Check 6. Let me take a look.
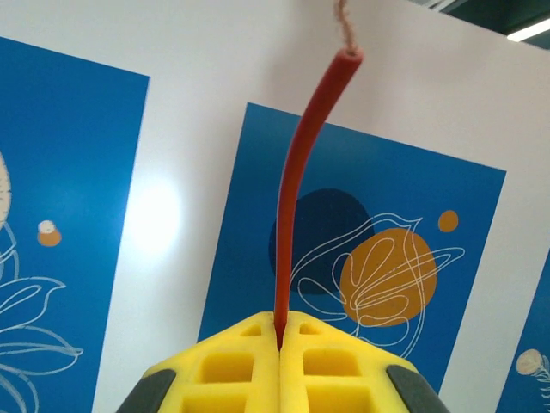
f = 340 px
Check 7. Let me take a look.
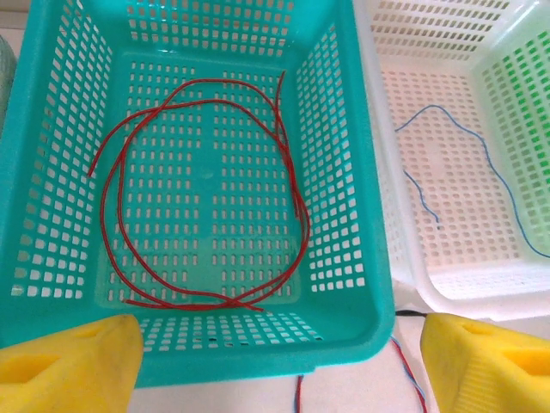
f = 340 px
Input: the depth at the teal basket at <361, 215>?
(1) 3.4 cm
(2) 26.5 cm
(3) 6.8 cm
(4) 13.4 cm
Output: (2) 26.5 cm
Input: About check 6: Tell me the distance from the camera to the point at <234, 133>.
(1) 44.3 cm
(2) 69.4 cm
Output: (1) 44.3 cm
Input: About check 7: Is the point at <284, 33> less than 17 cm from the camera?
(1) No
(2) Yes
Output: (1) No
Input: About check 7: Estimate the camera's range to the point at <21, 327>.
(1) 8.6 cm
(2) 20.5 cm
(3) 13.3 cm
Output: (2) 20.5 cm
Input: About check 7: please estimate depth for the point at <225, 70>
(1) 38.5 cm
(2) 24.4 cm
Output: (1) 38.5 cm
